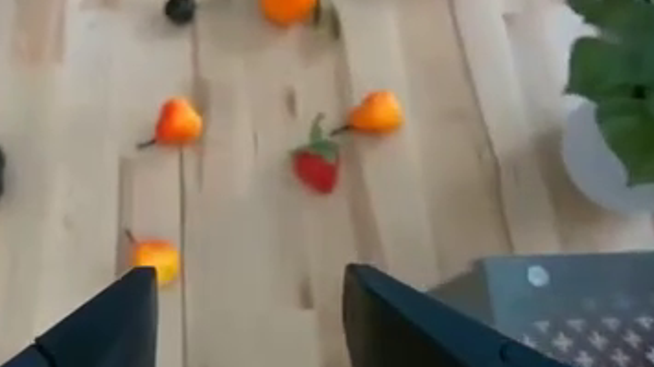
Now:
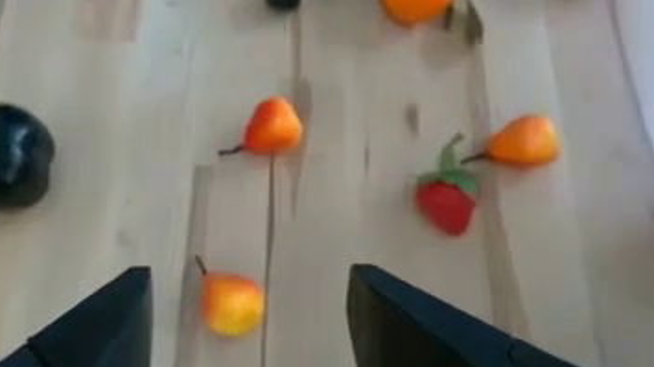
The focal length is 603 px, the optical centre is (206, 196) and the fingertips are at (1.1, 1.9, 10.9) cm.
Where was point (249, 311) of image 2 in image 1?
[169, 267]
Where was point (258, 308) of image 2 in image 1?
[176, 264]
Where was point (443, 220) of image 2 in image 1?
[316, 182]
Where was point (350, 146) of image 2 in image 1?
[242, 130]
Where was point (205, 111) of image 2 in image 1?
[124, 113]
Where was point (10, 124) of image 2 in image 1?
out of view
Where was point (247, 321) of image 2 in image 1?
[169, 275]
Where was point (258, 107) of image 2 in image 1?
[163, 108]
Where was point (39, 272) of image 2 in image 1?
[5, 259]
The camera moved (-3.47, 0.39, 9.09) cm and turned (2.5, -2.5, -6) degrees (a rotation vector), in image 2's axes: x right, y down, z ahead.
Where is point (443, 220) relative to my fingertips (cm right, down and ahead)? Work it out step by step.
Same point in image 1: (316, 182)
Lens distortion: small
With the camera's turn undone = (316, 182) rotated by (-2.5, 2.5, 6) degrees = (343, 221)
Disparity in x = 343 − 443 = -100 px
Pixels from centre = 343 − 206 = 137 px
Depth = (focal length × move right − pixels from centre × move ahead) ÷ disparity = (603 × (-3.47) − 137 × 9.09) ÷ (-100) = (-2092.41 − 1245.33) ÷ (-100) = -3337.74 ÷ (-100) = 33.4 cm
Right of the camera = (x − centre x) × depth ÷ focal length = (443 − 206) × 33.4 ÷ 603 = 13.1 cm
Down from the camera = (y − centre y) × depth ÷ focal length = (220 − 196) × 33.4 ÷ 603 = 1.3 cm
Offset = (right, down, depth) − fingertips = (13.1, 1.3, 33.4) − (1.1, 1.9, 10.9) = (12.0, -0.6, 22.5) cm
If I closed now, would that point be between the fingertips? no
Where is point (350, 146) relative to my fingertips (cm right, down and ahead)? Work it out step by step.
Same point in image 1: (242, 130)
Lens distortion: small
With the camera's turn undone = (242, 130) rotated by (-2.5, 2.5, 6) degrees = (274, 162)
Disparity in x = 274 − 350 = -76 px
Pixels from centre = 274 − 206 = 68 px
Depth = (focal length × move right − pixels from centre × move ahead) ÷ disparity = (603 × (-3.47) − 68 × 9.09) ÷ (-76) = (-2092.41 − 618.12) ÷ (-76) = -2710.53 ÷ (-76) = 35.7 cm
Right of the camera = (x − centre x) × depth ÷ focal length = (350 − 206) × 35.7 ÷ 603 = 8.5 cm
Down from the camera = (y − centre y) × depth ÷ focal length = (146 − 196) × 35.7 ÷ 603 = -3.0 cm
Offset = (right, down, depth) − fingertips = (8.5, -3.0, 35.7) − (1.1, 1.9, 10.9) = (7.4, -4.9, 24.8) cm
If I closed now, would that point be between the fingertips? no
